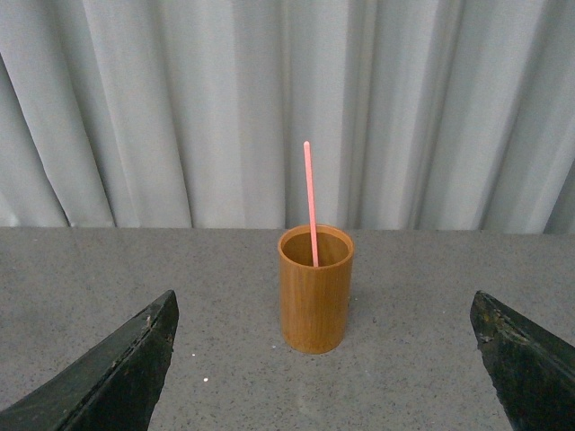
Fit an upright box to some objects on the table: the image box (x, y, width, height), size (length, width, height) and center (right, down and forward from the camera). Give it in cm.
1. brown cup: [278, 224, 76, 130], [7.9, 7.9, 12.9], [3.2, 8.9, 41.4] cm

